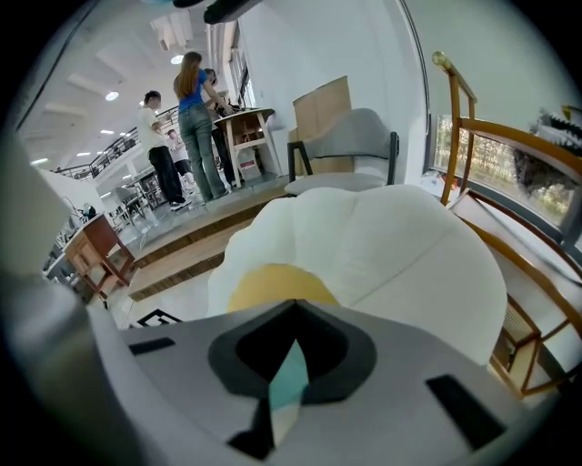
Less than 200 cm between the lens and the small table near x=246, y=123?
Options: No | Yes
Yes
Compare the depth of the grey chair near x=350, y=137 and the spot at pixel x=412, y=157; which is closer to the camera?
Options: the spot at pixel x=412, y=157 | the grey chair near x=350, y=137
the spot at pixel x=412, y=157
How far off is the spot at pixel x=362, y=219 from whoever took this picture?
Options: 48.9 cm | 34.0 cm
34.0 cm
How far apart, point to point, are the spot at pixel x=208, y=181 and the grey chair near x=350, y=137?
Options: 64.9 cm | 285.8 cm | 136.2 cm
136.2 cm
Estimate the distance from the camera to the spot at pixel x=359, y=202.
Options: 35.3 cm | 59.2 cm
35.3 cm
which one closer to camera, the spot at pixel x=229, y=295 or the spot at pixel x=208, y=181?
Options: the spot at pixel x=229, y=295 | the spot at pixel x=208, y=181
the spot at pixel x=229, y=295
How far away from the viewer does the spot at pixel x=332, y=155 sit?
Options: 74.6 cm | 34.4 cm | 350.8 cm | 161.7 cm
74.6 cm
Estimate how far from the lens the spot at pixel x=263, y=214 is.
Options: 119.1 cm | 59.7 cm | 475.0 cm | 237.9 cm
59.7 cm
